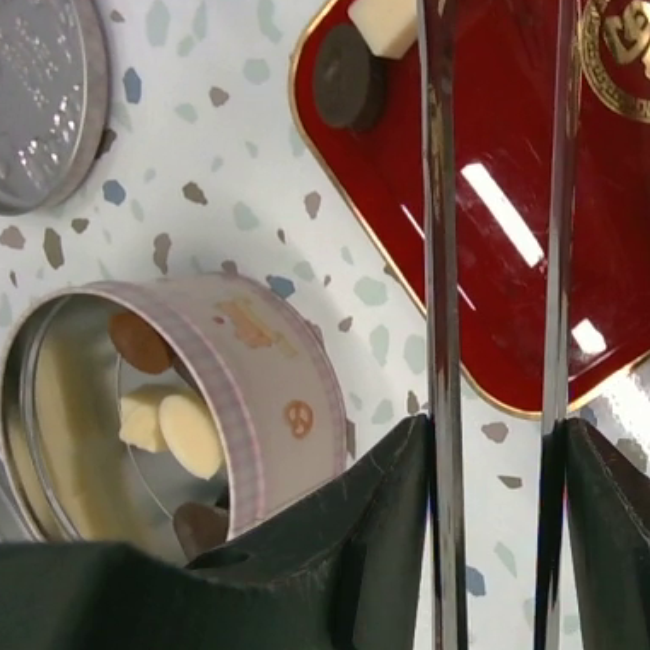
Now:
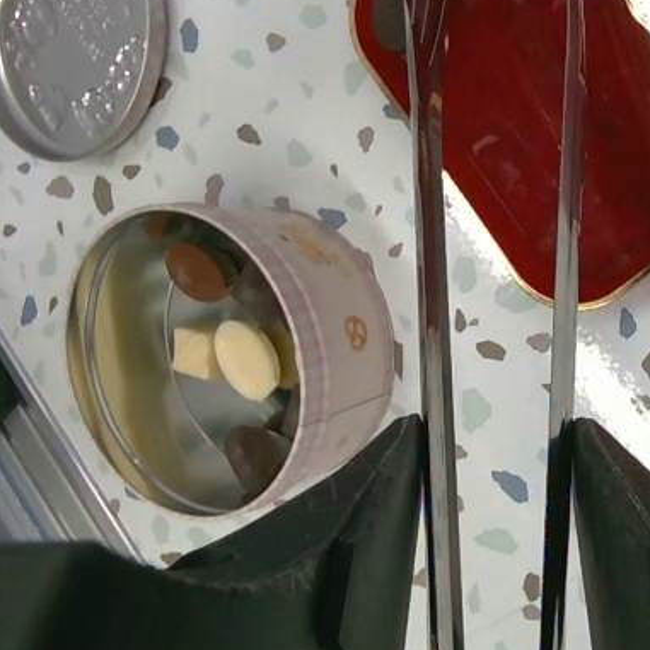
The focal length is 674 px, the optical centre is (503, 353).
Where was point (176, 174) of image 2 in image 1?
[124, 231]
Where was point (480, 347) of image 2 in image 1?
hidden
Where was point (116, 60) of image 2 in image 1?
[61, 108]
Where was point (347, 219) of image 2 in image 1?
[295, 288]
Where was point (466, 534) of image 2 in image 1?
[423, 623]
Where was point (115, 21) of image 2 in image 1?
[58, 67]
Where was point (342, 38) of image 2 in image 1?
[286, 95]
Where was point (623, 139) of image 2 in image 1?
[582, 220]
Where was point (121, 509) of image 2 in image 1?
hidden
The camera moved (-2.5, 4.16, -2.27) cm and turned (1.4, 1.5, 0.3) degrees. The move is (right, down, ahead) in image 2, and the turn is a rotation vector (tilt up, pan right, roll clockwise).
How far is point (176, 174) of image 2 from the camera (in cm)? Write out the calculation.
Same point in image 1: (124, 231)
Lens distortion: small
Corrected for the turn = (124, 231) rotated by (-1.4, -1.5, -0.3) degrees = (101, 248)
Parallax in x = 101 - 176 = -75 px
Pixels from centre = 101 - 503 = -402 px
Depth = (focal length × move right - pixels from centre × move ahead) / parallax = (674 × (-2.5) - (-402) × (-2.27)) / (-75) = (-1685 - 912.54) / (-75) = -2597.54 / (-75) = 34.6 cm
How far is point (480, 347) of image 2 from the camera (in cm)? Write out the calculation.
Same point in image 1: hidden, so can't triangulate
Depth by eye ≈ 29.5 cm
